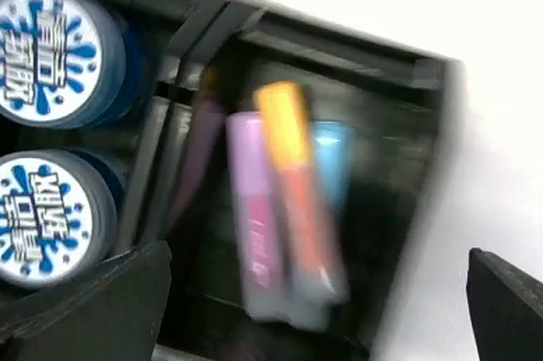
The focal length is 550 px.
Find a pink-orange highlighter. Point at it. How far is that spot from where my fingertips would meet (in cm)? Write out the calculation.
Where the fingertips would meet: pixel (314, 258), depth ≈ 14.9 cm
Pink-orange highlighter: pixel (319, 276), depth ≈ 30.2 cm
Ahead = object depth − fingertip depth = 30.2 − 14.9 = 15.3 cm
Right of the fingertips ≈ -0.4 cm
Down from the fingertips ≈ 2.7 cm
Total distance = √(ahead² + right² + down²) = √(15.3² + (-0.4)² + 2.7²) = 15.5 cm
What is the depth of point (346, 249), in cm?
32.1
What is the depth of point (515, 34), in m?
0.306
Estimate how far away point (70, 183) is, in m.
0.251
